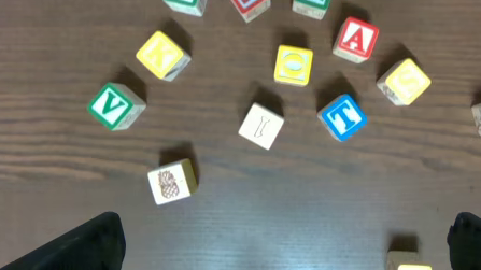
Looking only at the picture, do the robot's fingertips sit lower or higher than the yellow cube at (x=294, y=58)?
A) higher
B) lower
B
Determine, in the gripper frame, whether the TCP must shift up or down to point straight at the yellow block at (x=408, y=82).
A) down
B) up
A
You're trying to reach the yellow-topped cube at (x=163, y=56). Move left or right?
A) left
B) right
A
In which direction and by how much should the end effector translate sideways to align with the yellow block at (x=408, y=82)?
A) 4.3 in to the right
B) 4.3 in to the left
A
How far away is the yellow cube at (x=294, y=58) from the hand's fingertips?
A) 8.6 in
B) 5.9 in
A
